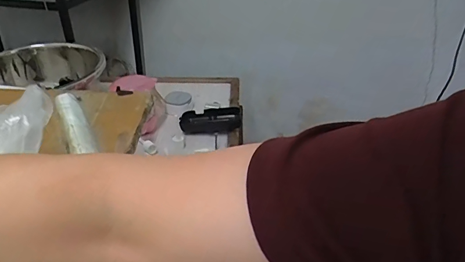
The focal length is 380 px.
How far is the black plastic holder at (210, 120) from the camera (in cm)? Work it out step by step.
Edges: (179, 124), (242, 118)
Actual span ≈ 11.7 cm
Span in pixels = sqrt((242 - 179)^2 + (124 - 118)^2) = 63 px
Distance from the camera = focal length * actual span / span in pixels = 380 * 11.7 / 63 = 70.6 cm
